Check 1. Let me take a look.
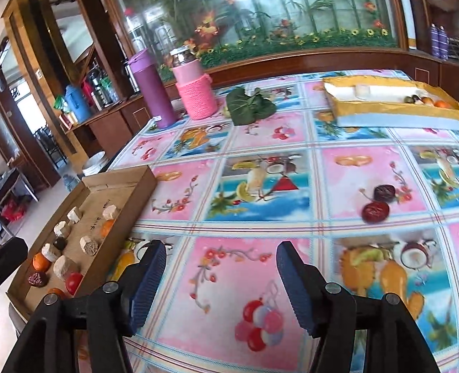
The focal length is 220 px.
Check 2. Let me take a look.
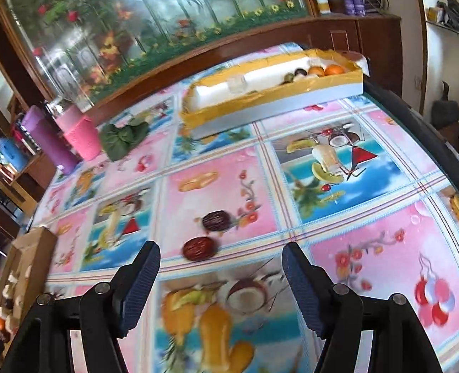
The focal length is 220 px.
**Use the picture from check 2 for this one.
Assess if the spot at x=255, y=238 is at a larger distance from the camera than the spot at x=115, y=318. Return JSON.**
{"value": true}

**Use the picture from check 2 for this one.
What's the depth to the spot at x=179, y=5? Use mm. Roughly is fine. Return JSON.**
{"value_mm": 923}

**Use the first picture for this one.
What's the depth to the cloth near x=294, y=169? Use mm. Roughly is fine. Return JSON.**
{"value_mm": 283}

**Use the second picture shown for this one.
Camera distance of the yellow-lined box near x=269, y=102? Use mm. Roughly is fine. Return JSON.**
{"value_mm": 289}

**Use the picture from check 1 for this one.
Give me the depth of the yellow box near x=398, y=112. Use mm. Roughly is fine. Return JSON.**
{"value_mm": 264}

